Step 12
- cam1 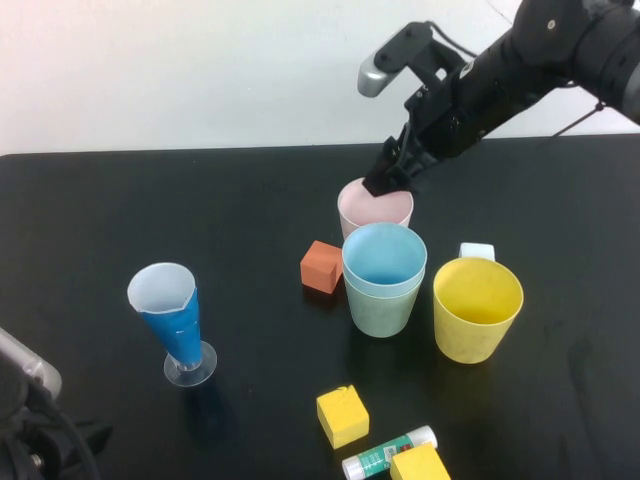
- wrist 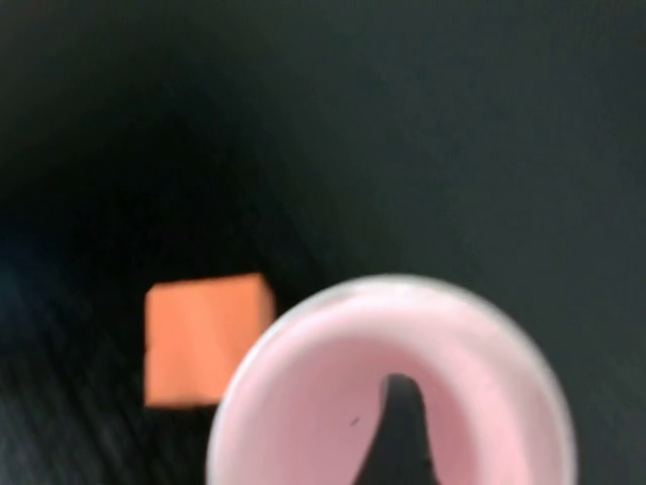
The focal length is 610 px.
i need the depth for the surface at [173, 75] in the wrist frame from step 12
Around 24.0 centimetres.
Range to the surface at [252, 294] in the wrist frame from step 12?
Around 19.8 centimetres.
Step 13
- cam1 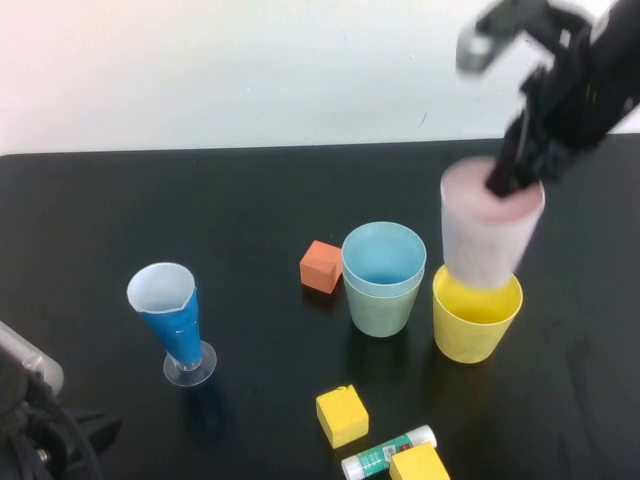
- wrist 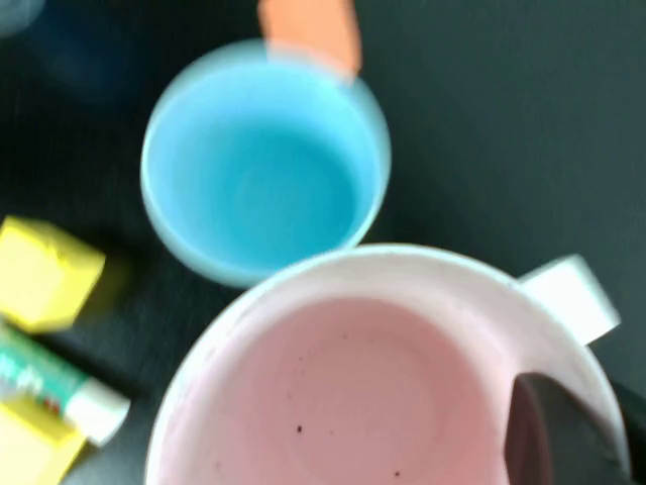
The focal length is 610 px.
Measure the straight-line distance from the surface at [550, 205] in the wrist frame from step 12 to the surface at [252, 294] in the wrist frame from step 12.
Around 11.1 centimetres.
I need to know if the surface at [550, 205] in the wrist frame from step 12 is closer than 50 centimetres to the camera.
Yes.
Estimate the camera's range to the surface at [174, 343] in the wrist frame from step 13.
Around 27.9 centimetres.
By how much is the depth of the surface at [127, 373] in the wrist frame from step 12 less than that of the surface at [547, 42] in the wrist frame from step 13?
6.2 centimetres.
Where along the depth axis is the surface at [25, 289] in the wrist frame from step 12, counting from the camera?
Around 22.1 centimetres.
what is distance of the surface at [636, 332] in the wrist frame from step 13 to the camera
Around 25.9 centimetres.
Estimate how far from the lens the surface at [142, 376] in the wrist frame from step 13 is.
Around 27.9 centimetres.
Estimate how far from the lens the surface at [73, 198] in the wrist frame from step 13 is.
Around 28.6 centimetres.
